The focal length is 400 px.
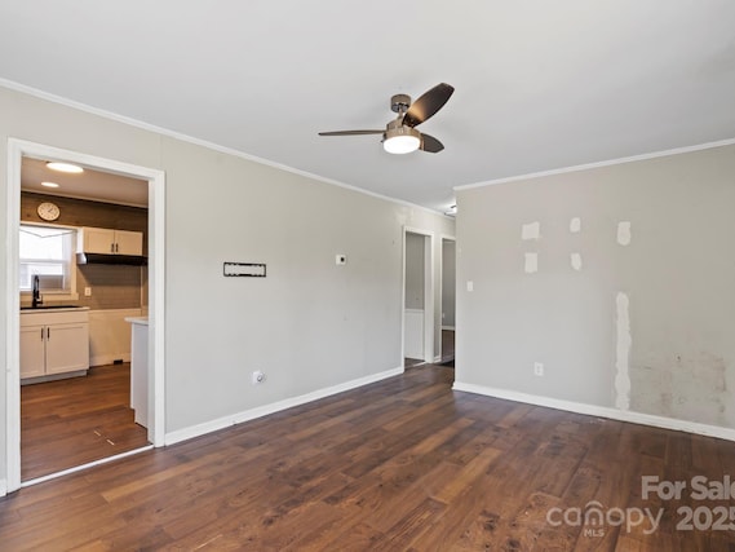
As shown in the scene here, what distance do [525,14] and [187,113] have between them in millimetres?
2248

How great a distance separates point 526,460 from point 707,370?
189 cm

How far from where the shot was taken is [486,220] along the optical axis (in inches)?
185

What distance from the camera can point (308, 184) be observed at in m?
4.35

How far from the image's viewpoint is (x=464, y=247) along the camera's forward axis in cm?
485

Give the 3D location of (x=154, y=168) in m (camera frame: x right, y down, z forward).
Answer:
(-1.66, -0.84, 3.08)

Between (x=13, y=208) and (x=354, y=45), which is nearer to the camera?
(x=354, y=45)

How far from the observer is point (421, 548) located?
1.98 metres

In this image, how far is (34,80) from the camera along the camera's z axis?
236cm

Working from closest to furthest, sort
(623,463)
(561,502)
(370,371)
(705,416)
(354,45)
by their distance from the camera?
(354,45) < (561,502) < (623,463) < (705,416) < (370,371)

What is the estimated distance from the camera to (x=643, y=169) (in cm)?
373

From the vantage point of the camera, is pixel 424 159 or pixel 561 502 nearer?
pixel 561 502

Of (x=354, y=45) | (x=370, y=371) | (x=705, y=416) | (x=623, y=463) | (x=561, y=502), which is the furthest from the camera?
(x=370, y=371)

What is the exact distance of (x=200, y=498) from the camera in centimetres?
240

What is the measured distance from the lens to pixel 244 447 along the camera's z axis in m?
3.12

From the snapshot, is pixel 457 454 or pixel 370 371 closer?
pixel 457 454

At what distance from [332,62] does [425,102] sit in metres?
0.55

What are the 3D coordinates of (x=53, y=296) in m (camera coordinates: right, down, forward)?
(-4.43, 0.29, 5.54)

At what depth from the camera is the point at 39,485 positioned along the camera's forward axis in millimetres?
2495

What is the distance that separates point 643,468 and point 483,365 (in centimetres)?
196

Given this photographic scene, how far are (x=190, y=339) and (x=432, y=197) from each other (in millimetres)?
3521

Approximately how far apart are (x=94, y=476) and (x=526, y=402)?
3.94 metres

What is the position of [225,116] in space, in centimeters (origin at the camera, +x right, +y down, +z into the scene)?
(-104, -116, 289)
